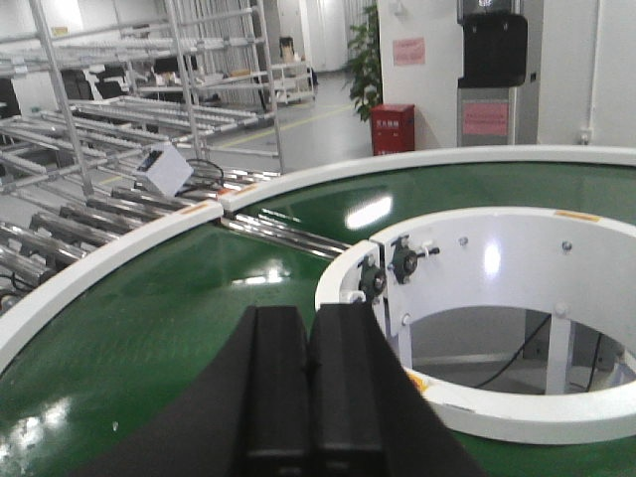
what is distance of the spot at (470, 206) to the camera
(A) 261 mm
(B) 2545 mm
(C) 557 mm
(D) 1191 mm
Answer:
(D)
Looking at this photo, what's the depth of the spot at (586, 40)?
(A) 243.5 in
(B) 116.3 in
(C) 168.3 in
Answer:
(B)
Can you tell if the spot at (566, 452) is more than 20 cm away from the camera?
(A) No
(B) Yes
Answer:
(B)
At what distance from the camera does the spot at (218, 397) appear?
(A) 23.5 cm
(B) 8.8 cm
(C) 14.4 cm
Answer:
(B)
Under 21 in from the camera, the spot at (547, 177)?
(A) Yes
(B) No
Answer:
(B)
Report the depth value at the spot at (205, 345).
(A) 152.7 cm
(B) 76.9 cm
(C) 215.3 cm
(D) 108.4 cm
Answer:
(B)
